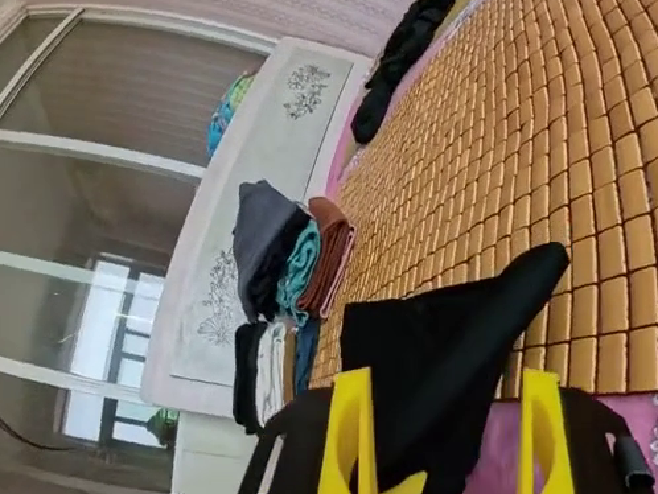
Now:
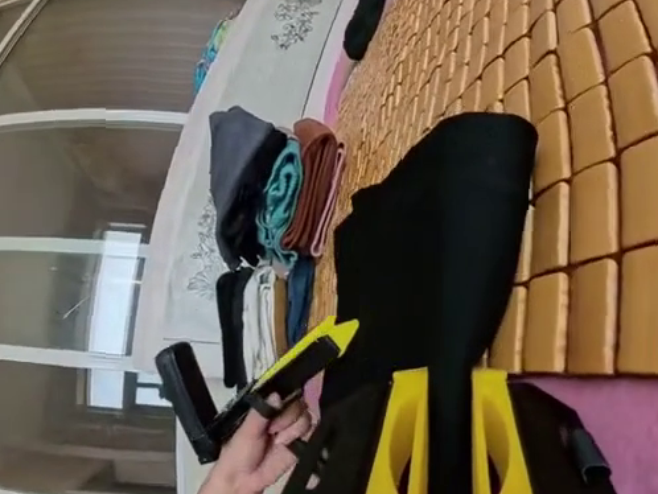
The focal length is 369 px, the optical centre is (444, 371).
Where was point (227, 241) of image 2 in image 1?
[252, 298]
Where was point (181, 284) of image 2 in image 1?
[192, 327]
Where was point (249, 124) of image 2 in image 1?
[276, 201]
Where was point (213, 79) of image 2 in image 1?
[230, 138]
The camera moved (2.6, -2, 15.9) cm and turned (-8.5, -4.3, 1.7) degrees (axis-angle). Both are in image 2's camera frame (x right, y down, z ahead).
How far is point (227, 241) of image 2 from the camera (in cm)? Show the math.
Same point in image 1: (252, 298)
Lens distortion: too large to triangulate
Depth by eye ~ 63.0 cm
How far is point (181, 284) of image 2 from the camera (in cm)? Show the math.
Same point in image 1: (192, 327)
Lens distortion: too large to triangulate
Depth by eye ~ 94.2 cm
